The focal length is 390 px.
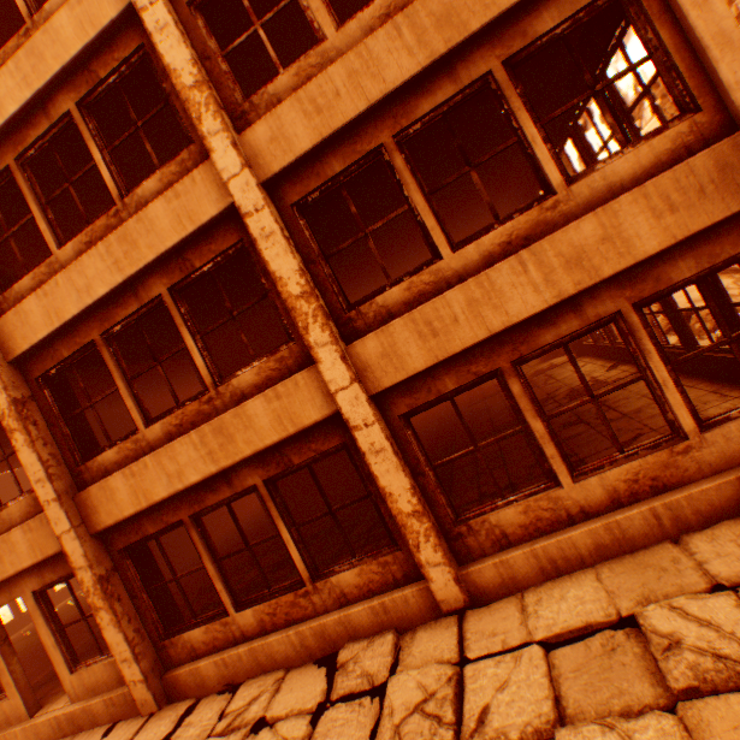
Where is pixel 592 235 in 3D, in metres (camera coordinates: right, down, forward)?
(2.35, -1.42, 4.02)

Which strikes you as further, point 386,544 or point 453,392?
point 386,544

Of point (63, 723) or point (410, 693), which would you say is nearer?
point (410, 693)

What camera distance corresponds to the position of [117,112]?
6637 mm

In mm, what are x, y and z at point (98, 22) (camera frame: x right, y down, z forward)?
(-3667, -4694, 5185)

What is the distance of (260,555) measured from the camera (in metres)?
9.46

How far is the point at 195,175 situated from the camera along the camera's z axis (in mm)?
5053

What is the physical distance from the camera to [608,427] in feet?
14.3

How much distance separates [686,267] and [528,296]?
158 centimetres

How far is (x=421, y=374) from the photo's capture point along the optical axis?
4.72 metres

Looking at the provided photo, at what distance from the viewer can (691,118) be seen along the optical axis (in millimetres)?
3829

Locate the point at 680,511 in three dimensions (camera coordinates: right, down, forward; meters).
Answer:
(3.30, 1.51, 4.07)

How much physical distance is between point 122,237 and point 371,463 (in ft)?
15.3

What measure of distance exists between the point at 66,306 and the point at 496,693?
23.4 feet

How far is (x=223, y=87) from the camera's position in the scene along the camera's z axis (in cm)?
498

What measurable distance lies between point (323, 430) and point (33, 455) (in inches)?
182

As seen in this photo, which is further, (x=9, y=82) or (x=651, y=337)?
(x=9, y=82)

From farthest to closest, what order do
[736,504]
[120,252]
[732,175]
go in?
[120,252] > [736,504] > [732,175]

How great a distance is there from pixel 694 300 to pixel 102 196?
15407mm

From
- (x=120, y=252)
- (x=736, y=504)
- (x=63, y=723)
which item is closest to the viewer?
(x=736, y=504)

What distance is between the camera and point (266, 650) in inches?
216

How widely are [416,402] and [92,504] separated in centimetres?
527

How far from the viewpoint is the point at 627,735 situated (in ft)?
8.41
